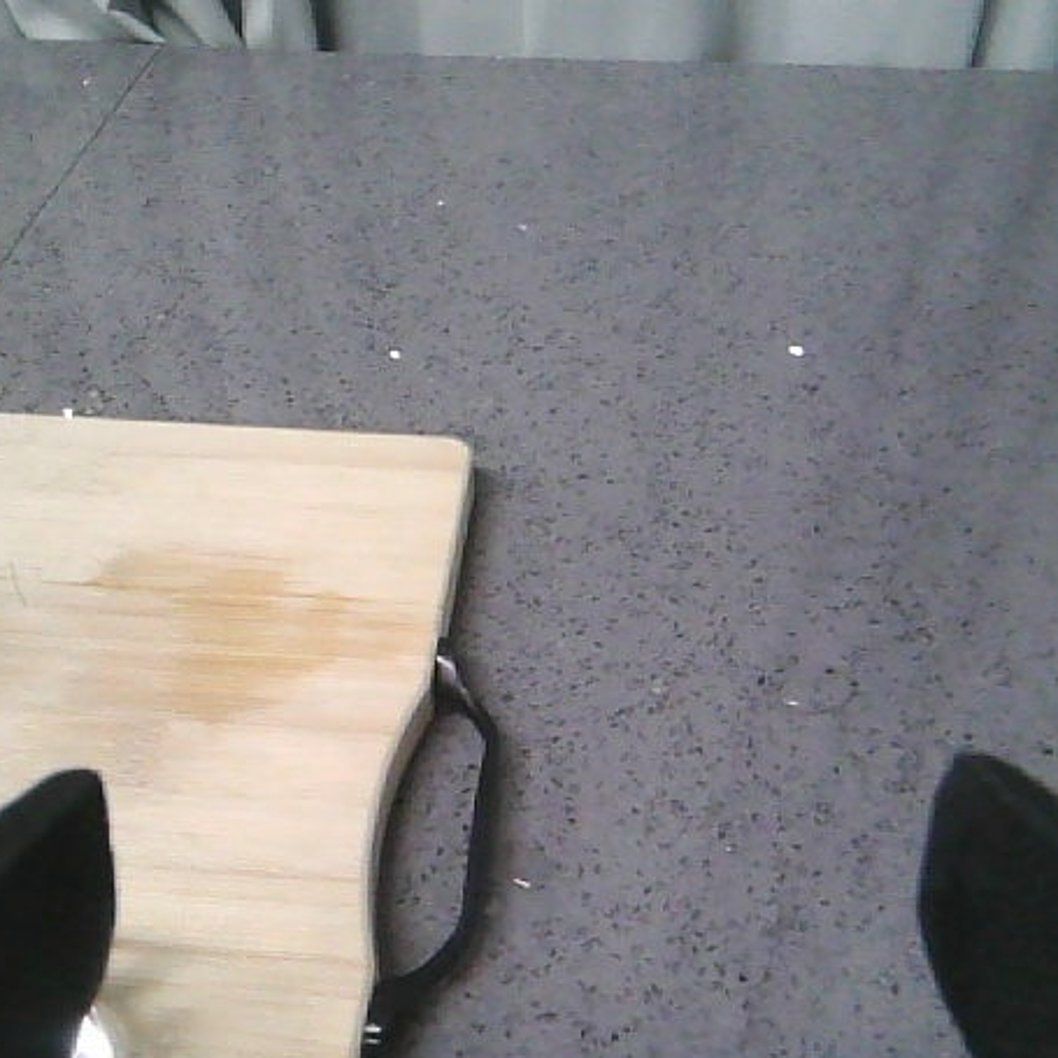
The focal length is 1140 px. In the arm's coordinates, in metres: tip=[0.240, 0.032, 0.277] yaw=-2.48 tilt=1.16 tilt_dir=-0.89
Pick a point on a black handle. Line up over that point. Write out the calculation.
Black handle: pixel (487, 803)
Spot straight below the gripper: below the picture
Error right in the picture: about -0.020 m
Error up in the picture: about 0.103 m
Picture right, in the arm's axes = (cos(yaw), sin(yaw)) = (cos(-2.48), sin(-2.48)) = (-0.789, -0.614)
Picture up, in the arm's axes = (-sin(yaw), cos(yaw)) = (0.614, -0.789)
Move = error right * picture right + error up * picture up = -0.020 * (-0.789, -0.614) + 0.103 * (0.614, -0.789) = (0.079, -0.069) m
Goal = tip + move = (0.240, 0.032) + (0.079, -0.069) = (0.319, -0.037) m
Length of the move = sqrt(0.079^2 + (-0.069)^2) = 0.105 m
Lined up before the move (within 0.02 m)? 0.105 >= 0.02, so no
